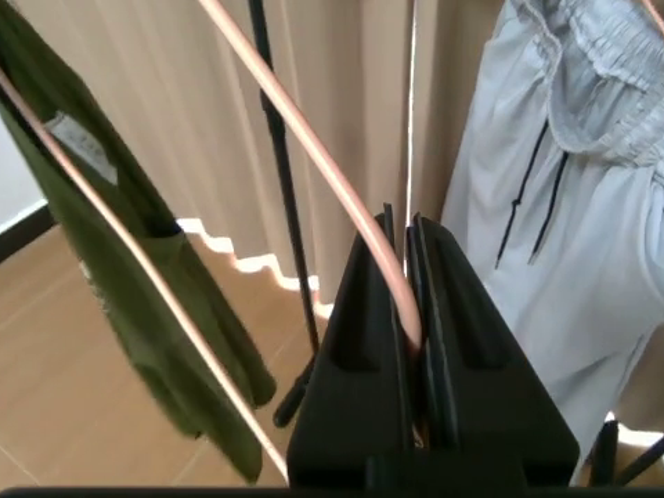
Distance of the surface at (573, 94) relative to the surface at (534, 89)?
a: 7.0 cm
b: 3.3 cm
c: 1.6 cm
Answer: a
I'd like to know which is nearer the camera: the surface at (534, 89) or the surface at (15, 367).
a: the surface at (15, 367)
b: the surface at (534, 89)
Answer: b
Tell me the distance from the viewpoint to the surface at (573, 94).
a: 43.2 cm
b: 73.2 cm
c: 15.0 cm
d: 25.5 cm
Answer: a
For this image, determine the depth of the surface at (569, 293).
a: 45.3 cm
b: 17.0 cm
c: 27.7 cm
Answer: a
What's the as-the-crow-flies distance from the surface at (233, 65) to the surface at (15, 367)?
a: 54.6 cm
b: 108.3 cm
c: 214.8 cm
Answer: b
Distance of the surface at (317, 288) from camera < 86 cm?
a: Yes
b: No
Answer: b
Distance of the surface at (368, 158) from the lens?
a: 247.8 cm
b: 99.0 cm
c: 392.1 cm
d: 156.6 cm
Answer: b
